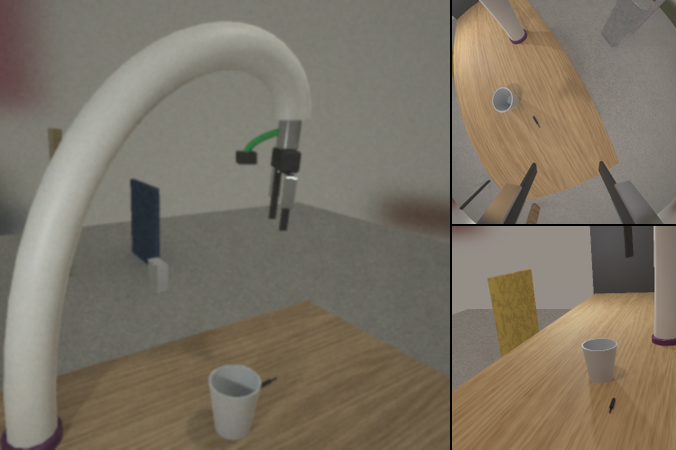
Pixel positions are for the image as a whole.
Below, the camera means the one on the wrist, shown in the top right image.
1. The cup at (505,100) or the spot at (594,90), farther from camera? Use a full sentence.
When the cup at (505,100) and the spot at (594,90) are compared by camera distance, the farther is the spot at (594,90).
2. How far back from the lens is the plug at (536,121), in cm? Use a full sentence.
The distance between the lens and the plug at (536,121) is 41.8 cm.
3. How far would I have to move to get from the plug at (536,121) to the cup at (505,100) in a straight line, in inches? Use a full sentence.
The estimated distance from the cup at (505,100) to the plug at (536,121) is 6.3 in.
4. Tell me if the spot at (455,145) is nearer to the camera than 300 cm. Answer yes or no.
yes
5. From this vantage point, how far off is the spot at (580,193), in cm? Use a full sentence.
The spot at (580,193) appears at a camera distance of 134.1 cm.
